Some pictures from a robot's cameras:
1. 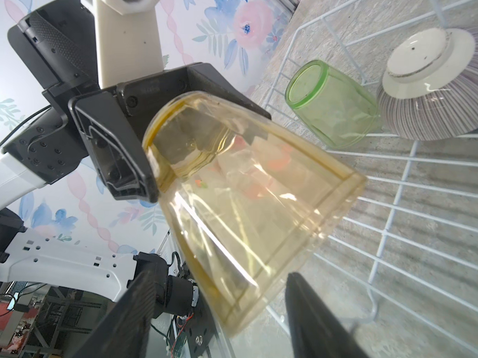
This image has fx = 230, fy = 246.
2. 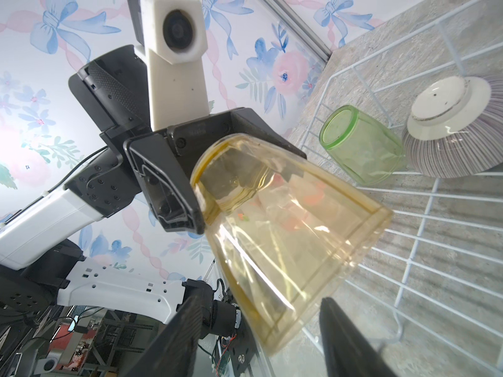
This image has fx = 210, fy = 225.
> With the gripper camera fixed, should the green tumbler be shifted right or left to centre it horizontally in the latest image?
Left
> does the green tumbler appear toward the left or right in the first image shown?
Right
